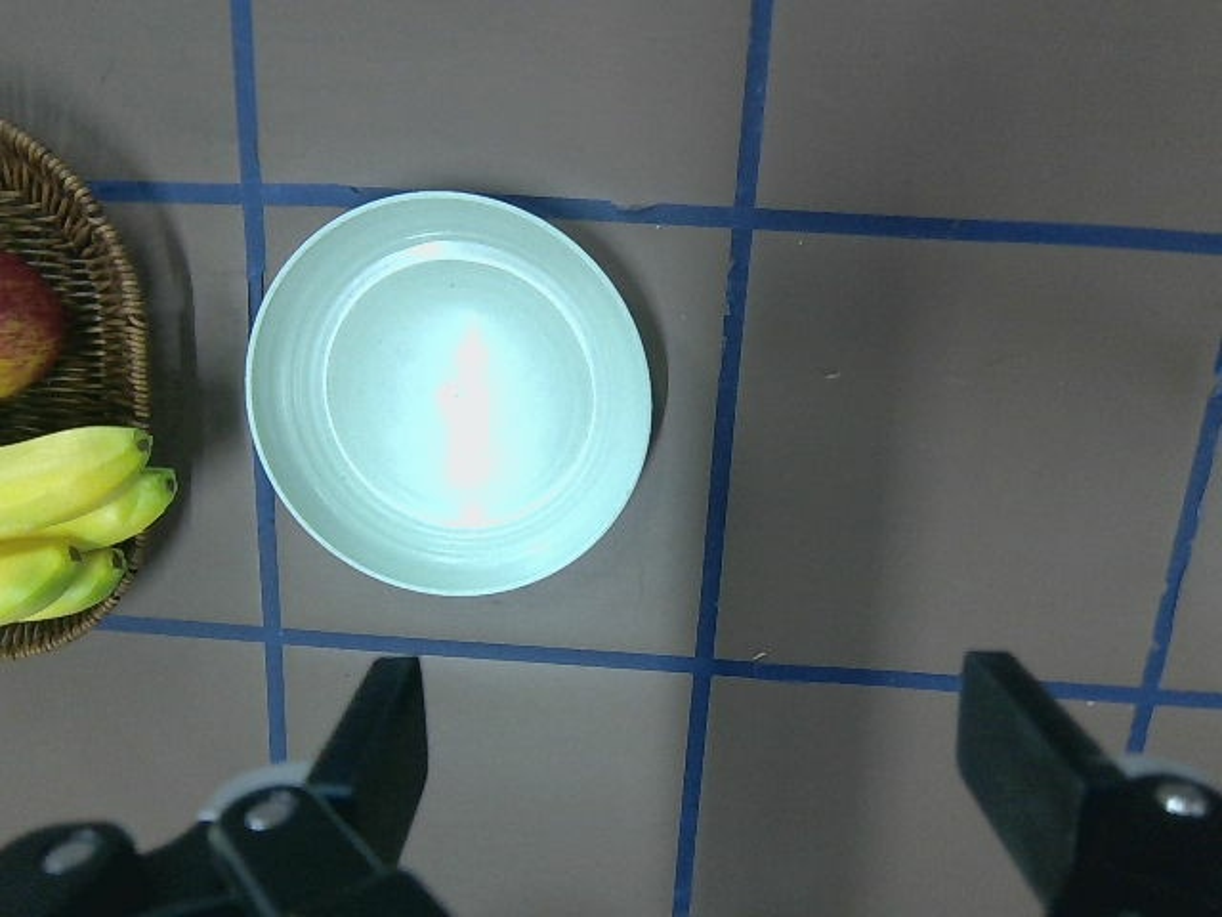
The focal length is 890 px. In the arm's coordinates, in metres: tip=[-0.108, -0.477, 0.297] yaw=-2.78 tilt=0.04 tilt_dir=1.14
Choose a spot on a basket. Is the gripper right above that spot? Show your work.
Basket: at (52, 224)
Spot straight below the gripper: (680, 393)
Gap right in the image ≈ -0.305 m
Gap up in the image ≈ 0.087 m
Image right, in the arm's axes = (cos(yaw), sin(yaw)) = (cos(-2.78), sin(-2.78)) = (-0.935, -0.354)
Image up, in the arm's axes = (-sin(yaw), cos(yaw)) = (0.354, -0.935)
Move = gap right × image right + gap up × image up = -0.305 × (-0.935, -0.354) + 0.087 × (0.354, -0.935) = (0.316, 0.027) m
Target = tip + move = (-0.108, -0.477) + (0.316, 0.027) = (0.208, -0.450) m
Length of the move = √(0.316² + 0.027²) = 0.317 m
Lined up (within 0.02 m)? 0.317 ≥ 0.02, so no
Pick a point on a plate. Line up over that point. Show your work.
Plate: at (447, 371)
Spot straight below the gripper: (680, 393)
Gap right in the image ≈ -0.116 m
Gap up in the image ≈ 0.013 m
Image right, in the arm's axes = (cos(yaw), sin(yaw)) = (cos(-2.78), sin(-2.78)) = (-0.935, -0.354)
Image up, in the arm's axes = (-sin(yaw), cos(yaw)) = (0.354, -0.935)
Move = gap right × image right + gap up × image up = -0.116 × (-0.935, -0.354) + 0.013 × (0.354, -0.935) = (0.113, 0.029) m
Target = tip + move = (-0.108, -0.477) + (0.113, 0.029) = (0.005, -0.448) m
Length of the move = √(0.113² + 0.029²) = 0.117 m
Lined up before moving (within 0.02 m)? 0.117 ≥ 0.02, so no
